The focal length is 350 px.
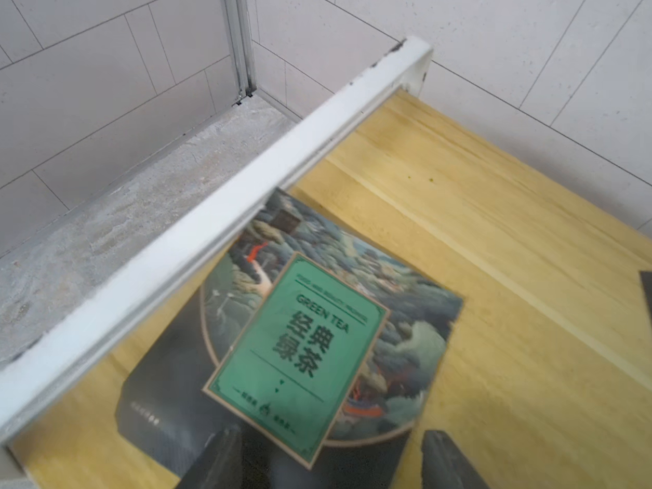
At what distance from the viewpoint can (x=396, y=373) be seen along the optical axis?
0.106 m

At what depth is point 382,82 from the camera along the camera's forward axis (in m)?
0.137

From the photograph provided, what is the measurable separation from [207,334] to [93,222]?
0.518m

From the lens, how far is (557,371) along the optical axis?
113mm

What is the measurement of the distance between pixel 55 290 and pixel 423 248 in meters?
0.527

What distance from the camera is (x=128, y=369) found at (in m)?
0.108

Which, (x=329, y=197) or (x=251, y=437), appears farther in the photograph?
(x=329, y=197)

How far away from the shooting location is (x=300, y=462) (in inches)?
3.75

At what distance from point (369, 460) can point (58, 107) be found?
593 millimetres

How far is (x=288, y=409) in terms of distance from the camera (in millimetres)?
100

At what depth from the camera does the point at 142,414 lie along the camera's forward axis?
3.96 inches

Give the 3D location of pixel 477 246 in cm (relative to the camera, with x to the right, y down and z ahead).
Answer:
(5.8, 0.1, 13.4)

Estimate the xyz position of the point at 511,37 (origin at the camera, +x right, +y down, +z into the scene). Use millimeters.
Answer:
(186, -193, 348)

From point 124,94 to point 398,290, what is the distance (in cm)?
58.3

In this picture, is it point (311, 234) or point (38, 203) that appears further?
point (38, 203)

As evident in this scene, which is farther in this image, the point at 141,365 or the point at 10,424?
the point at 141,365

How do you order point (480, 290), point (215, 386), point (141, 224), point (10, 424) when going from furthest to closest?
point (141, 224)
point (480, 290)
point (215, 386)
point (10, 424)

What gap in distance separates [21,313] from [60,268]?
0.066 meters

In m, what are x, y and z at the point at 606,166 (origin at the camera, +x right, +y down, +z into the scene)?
(0.293, -0.076, 0.362)

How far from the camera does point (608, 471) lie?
10.1 cm

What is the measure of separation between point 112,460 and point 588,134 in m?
0.447

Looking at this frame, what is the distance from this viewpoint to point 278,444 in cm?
9.7

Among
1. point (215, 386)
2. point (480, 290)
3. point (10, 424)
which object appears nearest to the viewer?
point (10, 424)
